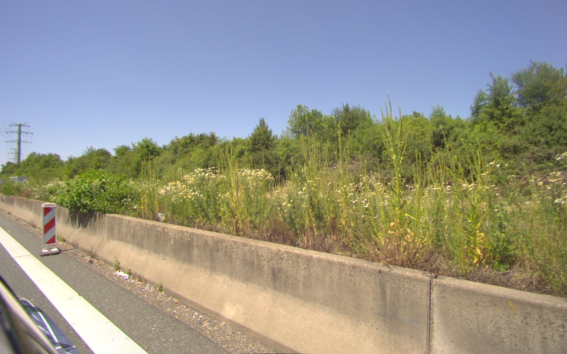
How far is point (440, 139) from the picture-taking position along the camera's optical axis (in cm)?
2420

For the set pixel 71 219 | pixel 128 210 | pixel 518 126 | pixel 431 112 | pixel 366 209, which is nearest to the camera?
pixel 366 209

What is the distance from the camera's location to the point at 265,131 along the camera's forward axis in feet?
133

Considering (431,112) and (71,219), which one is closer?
(71,219)

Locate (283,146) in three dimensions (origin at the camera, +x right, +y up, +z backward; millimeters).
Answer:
(523, 3454, -35034)

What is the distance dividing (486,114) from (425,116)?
4.94 m

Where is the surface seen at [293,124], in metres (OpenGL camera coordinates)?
(2.31, 8.32, -49.16)

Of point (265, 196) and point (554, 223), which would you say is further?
point (265, 196)

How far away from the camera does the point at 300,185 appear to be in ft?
13.4

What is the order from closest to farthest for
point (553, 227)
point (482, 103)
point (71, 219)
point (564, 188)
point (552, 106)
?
point (553, 227)
point (564, 188)
point (71, 219)
point (552, 106)
point (482, 103)

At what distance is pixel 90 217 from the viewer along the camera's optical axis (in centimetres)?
653

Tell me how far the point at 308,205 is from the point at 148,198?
10.4ft

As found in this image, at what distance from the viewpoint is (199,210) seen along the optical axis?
5.15m

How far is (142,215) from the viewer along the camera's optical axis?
5.39 metres

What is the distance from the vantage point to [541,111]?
2310 cm

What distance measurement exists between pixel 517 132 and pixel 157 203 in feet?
85.5

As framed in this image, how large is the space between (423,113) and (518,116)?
1114cm

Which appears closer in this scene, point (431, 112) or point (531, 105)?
point (531, 105)

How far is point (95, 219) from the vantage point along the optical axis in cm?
627

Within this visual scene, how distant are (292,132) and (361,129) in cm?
1673

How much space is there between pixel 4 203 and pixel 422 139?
28567 mm

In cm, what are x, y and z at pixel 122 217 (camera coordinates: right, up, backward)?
(-286, -73, -539)

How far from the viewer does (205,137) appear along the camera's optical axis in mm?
52537
